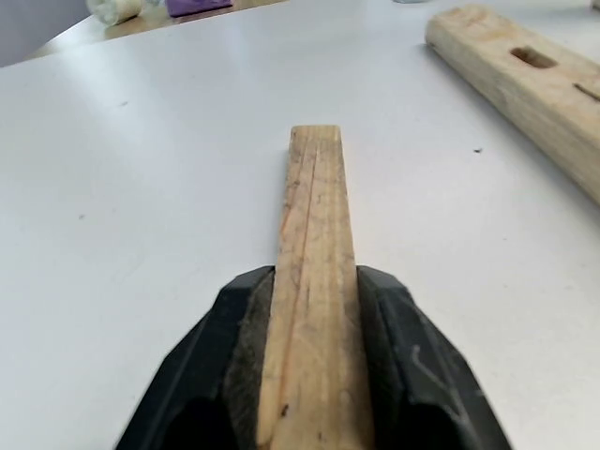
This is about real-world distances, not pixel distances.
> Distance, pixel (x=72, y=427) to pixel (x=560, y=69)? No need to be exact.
25 centimeters
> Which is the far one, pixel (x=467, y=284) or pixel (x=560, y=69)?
Pixel (x=560, y=69)
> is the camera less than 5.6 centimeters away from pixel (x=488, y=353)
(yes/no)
No
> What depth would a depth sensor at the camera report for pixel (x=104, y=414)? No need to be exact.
8 centimeters
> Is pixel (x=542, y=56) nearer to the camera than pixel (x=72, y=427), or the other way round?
Pixel (x=72, y=427)
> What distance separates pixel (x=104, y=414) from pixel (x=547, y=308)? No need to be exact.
14 centimeters
